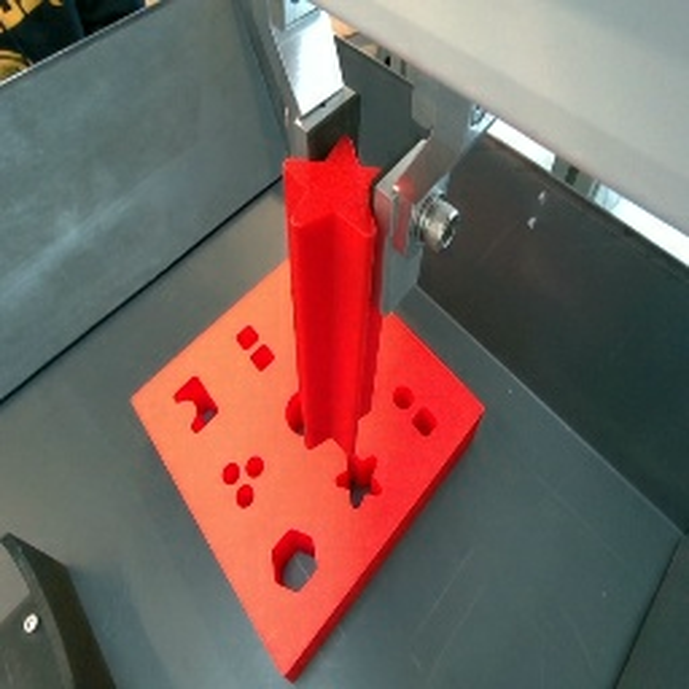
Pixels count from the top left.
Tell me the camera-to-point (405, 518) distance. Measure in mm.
About 337 mm.
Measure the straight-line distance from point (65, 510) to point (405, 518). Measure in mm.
About 313 mm.
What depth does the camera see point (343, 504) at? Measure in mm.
About 335 mm.
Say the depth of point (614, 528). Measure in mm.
About 368 mm.
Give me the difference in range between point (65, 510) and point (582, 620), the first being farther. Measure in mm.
About 51 mm.
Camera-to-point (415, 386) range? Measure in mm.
About 380 mm.
